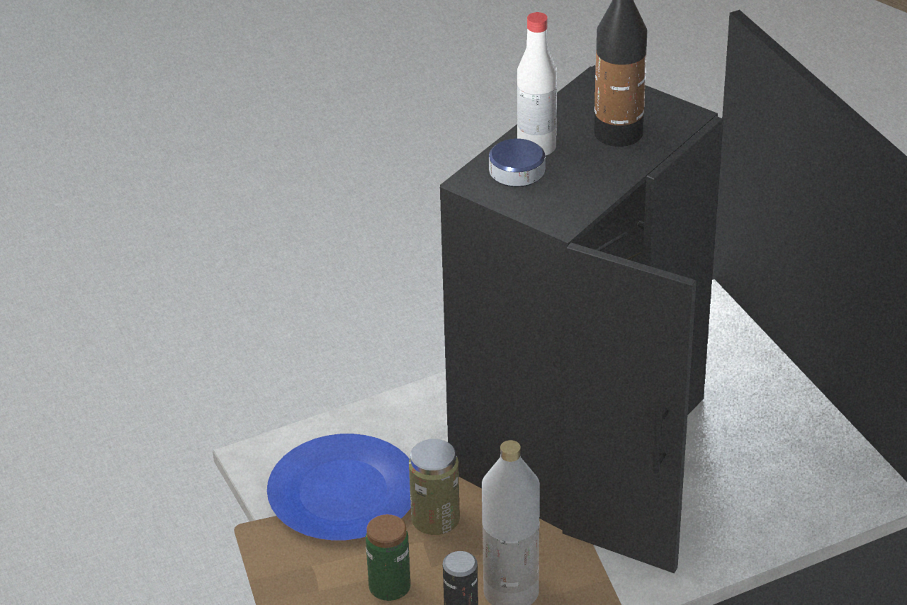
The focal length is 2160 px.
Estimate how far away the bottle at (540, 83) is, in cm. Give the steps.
Physical size ≈ 5.8 cm
Edge pixels: (517, 83), (556, 83)
Size in pixels = 556 − 517 = 39 px
Depth = focal length × physical size / size in pixels = 2160 × 5.8 / 39 = 321.2 cm
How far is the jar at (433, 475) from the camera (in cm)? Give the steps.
Physical size ≈ 16.2 cm
Edge pixels: (432, 438), (436, 534)
Size in pixels = √((436 − 432)² + (534 − 438)²) = 96 px
Depth = focal length × physical size / size in pixels = 2160 × 16.2 / 96 = 364.5 cm
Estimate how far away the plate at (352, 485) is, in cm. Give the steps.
Physical size ≈ 23.6 cm
Edge pixels: (267, 489), (409, 484)
Size in pixels = √((409 − 267)² + (489 − 484)²) = 142 px
Depth = focal length × physical size / size in pixels = 2160 × 23.6 / 142 = 359.0 cm
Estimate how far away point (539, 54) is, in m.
3.206
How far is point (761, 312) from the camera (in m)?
3.881
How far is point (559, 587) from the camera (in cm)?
342.1
